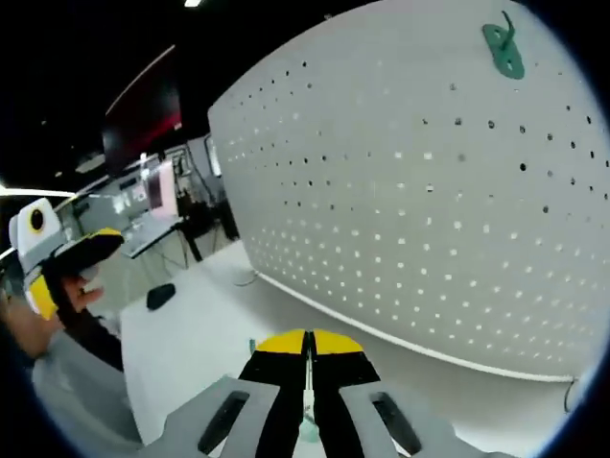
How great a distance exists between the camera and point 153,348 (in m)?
0.259

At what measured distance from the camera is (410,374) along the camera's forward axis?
0.560 feet

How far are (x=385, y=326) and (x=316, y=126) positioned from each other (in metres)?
0.251

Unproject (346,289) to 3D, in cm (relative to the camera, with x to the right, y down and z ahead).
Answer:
(5.4, 7.9, 25.3)

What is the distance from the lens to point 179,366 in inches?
8.93

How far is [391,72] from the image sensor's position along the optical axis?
109mm

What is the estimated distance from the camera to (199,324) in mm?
320

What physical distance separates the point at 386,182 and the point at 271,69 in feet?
0.599

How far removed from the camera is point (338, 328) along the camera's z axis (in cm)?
27.1

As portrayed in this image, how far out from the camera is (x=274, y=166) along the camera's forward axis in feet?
0.826

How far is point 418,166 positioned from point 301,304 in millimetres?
285

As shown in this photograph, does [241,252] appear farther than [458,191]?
Yes

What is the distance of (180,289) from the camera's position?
438mm

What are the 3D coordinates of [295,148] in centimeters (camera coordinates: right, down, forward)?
(-1.0, -8.9, 21.3)

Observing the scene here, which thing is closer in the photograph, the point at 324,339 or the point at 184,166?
the point at 324,339

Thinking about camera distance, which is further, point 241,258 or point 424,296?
point 241,258

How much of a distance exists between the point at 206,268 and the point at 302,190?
42.7 centimetres

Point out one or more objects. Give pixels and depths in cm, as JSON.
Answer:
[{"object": "dark computer mouse", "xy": [159, 297], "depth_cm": 38.7}]
